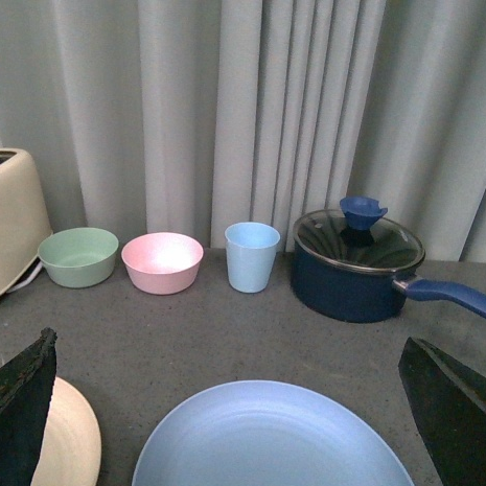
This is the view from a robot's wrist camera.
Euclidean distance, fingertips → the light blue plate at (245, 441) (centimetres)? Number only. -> 31.7
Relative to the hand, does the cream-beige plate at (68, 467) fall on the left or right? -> left
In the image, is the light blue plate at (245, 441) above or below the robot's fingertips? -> below
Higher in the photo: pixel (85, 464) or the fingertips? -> the fingertips
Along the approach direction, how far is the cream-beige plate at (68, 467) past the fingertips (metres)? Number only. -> 0.135
